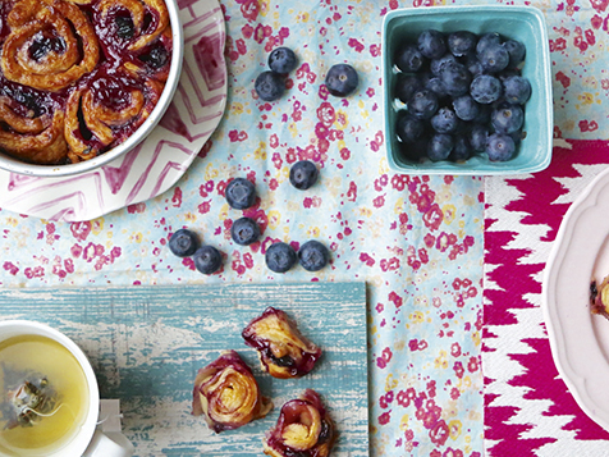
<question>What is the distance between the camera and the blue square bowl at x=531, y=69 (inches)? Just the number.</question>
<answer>18.8</answer>
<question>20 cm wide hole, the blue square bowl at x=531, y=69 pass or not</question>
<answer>yes</answer>
